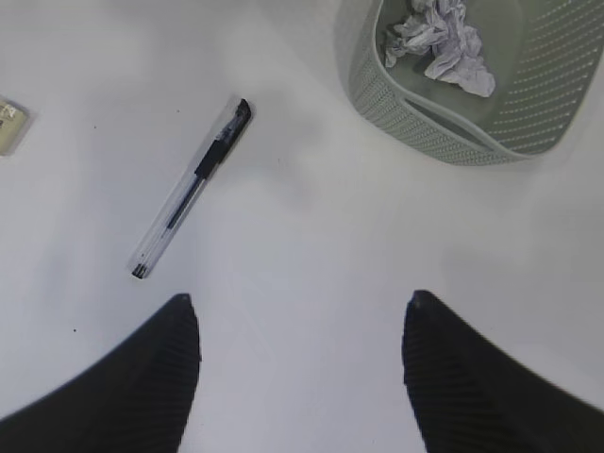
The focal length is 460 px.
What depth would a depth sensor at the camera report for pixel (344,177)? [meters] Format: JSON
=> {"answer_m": 0.368}
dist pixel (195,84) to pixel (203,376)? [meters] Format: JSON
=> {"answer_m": 0.214}
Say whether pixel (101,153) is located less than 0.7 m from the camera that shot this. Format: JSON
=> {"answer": true}
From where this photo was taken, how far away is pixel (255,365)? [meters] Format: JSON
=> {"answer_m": 0.335}
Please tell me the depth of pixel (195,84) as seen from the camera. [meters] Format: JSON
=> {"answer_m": 0.352}
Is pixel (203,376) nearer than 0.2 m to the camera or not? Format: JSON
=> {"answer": false}
